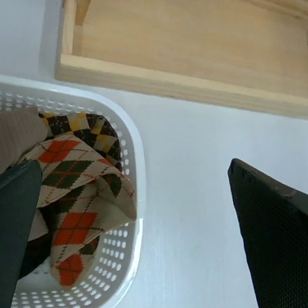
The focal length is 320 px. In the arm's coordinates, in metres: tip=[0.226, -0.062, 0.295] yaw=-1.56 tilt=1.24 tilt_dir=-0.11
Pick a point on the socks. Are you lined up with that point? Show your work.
Socks: at (77, 176)
Where the gripper would land, going straight down: (62, 211)
Error right in the picture ≈ 0.005 m
Error up in the picture ≈ 0.030 m
Picture right, in the arm's axes = (cos(yaw), sin(yaw)) = (cos(-1.56), sin(-1.56)) = (0.011, -1.000)
Picture up, in the arm's axes = (-sin(yaw), cos(yaw)) = (1.000, 0.011)
Move = error right × picture right + error up × picture up = 0.005 × (0.011, -1.000) + 0.030 × (1.000, 0.011) = (0.030, -0.005) m
Goal = tip + move = (0.226, -0.062) + (0.030, -0.005) = (0.256, -0.067) m
Length of the move = √(0.030² + (-0.005)²) = 0.030 m
Lined up (within 0.02 m)? 0.030 ≥ 0.02, so no
